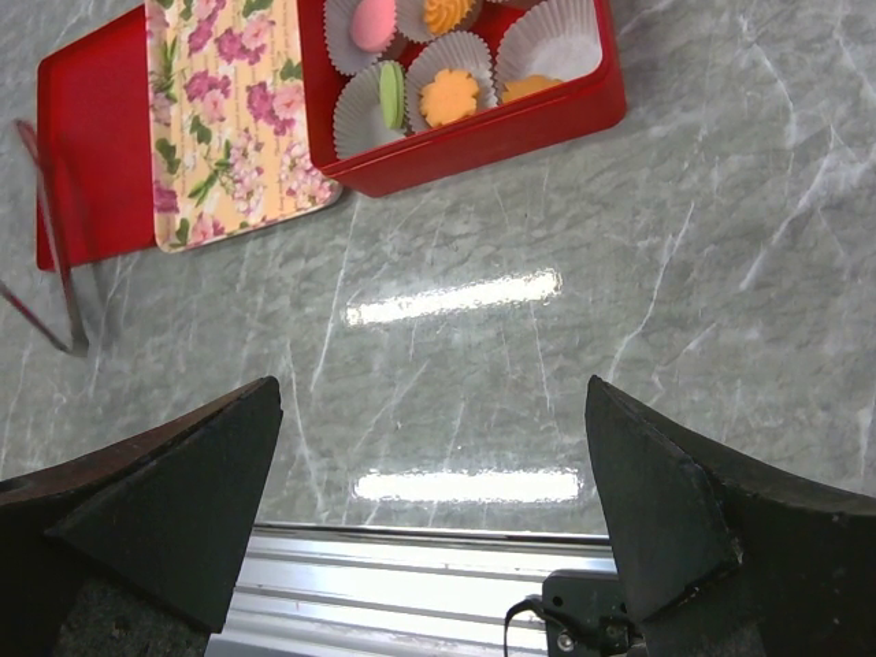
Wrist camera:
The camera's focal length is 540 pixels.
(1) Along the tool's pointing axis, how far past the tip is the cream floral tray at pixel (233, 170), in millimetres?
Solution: Looks like 327 mm.
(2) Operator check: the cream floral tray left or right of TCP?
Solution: From what I can see, left.
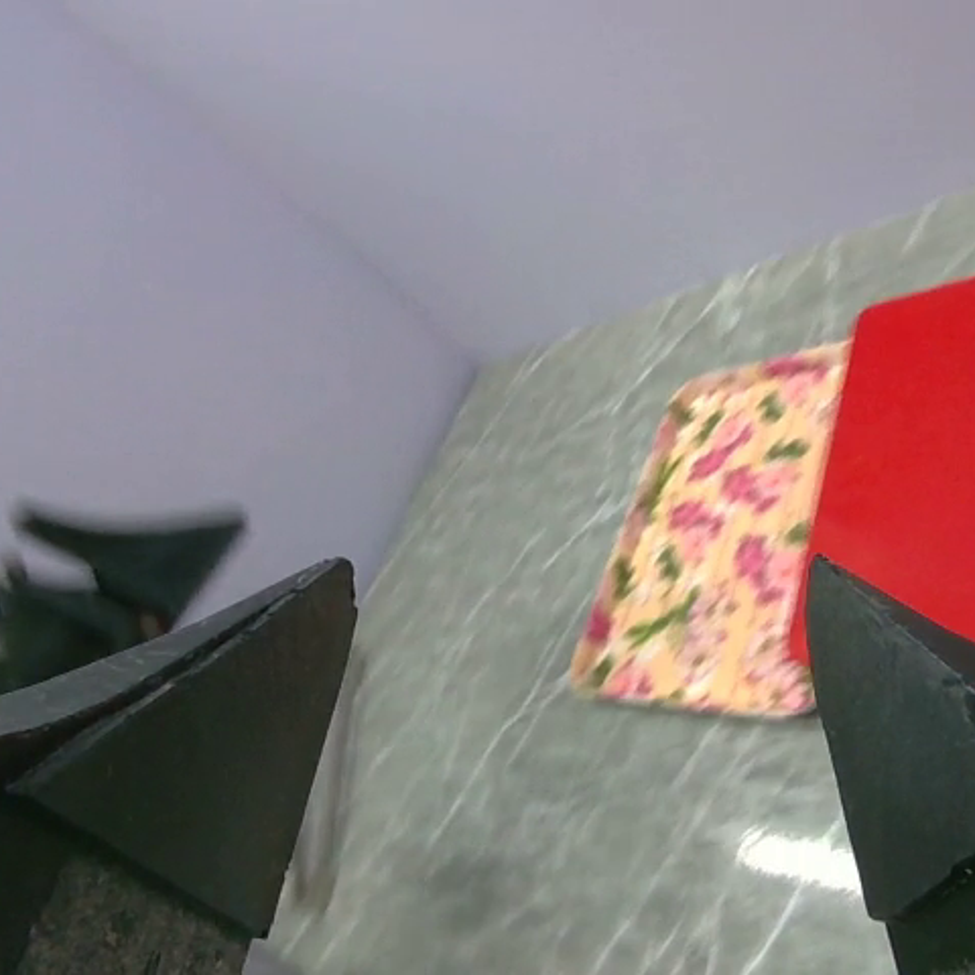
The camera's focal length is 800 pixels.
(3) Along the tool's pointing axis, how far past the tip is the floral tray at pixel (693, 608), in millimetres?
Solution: Looks like 217 mm.
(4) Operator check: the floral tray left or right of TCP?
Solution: From what I can see, right.
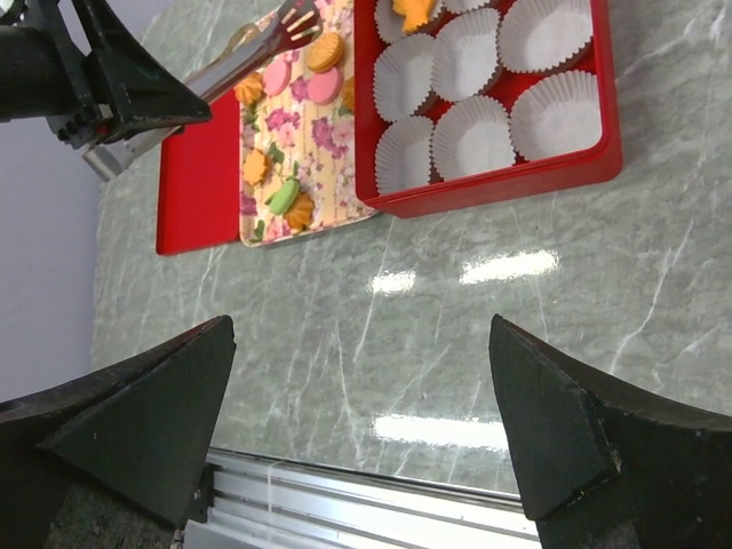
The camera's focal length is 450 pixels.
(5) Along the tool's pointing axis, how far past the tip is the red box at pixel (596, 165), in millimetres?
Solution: Looks like 166 mm.
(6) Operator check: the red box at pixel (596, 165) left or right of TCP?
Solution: From what I can see, right.
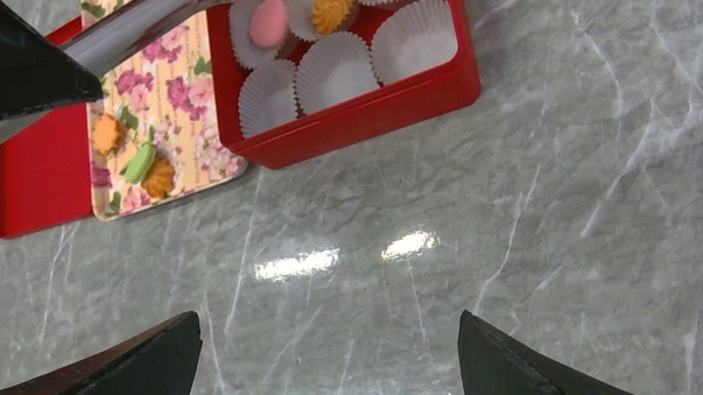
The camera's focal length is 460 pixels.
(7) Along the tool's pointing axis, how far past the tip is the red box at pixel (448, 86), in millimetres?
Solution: Looks like 216 mm.
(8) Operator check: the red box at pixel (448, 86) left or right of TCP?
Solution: From what I can see, right.
